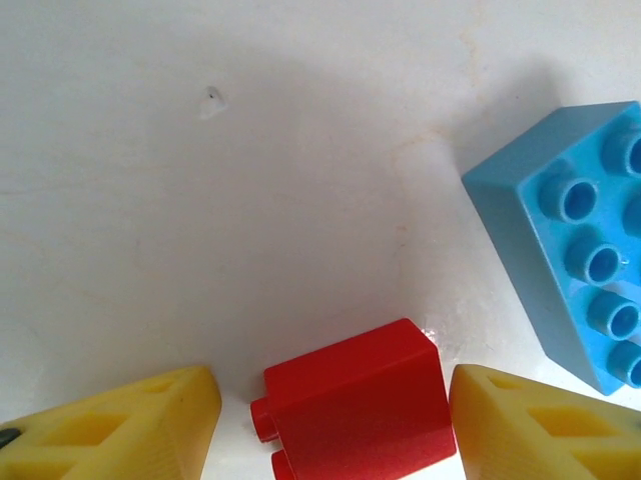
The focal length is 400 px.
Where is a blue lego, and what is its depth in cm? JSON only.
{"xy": [566, 241], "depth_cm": 8.3}
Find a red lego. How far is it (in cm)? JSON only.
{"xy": [351, 401], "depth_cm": 8.3}
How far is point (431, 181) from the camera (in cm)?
9.3
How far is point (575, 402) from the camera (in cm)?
7.0
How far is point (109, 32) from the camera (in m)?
0.071
